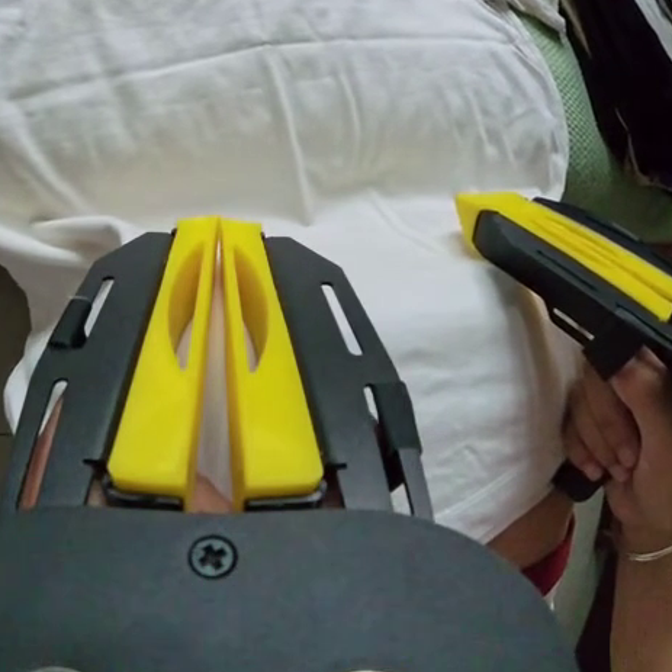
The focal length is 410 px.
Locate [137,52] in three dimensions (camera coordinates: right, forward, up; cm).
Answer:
(-12.1, 19.7, 18.1)

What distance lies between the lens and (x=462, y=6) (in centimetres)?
30.9

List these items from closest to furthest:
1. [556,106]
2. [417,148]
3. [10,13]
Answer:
[10,13], [417,148], [556,106]

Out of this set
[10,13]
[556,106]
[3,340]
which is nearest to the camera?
[10,13]

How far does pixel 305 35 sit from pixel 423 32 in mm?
116

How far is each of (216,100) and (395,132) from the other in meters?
0.138

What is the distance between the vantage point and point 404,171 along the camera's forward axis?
30.6cm

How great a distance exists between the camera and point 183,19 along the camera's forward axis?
0.204 m

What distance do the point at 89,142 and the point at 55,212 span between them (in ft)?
0.172

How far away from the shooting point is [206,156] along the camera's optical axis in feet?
0.776

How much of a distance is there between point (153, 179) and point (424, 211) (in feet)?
0.687

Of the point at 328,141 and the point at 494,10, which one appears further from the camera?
the point at 494,10

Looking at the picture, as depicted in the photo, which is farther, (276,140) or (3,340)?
(3,340)

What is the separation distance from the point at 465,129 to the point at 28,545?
1.211 ft

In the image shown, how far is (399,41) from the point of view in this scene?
0.900 feet

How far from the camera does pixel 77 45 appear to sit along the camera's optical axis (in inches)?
6.97

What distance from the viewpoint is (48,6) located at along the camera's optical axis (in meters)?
0.160

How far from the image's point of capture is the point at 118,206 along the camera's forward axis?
226 millimetres

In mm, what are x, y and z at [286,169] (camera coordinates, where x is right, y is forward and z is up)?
(-31, 264, 114)

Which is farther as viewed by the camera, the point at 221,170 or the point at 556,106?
the point at 556,106

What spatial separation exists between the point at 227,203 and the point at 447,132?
19.1 centimetres

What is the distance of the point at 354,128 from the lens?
27.2 centimetres

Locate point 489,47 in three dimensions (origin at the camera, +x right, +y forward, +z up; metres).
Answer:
(0.165, 0.319, 0.257)
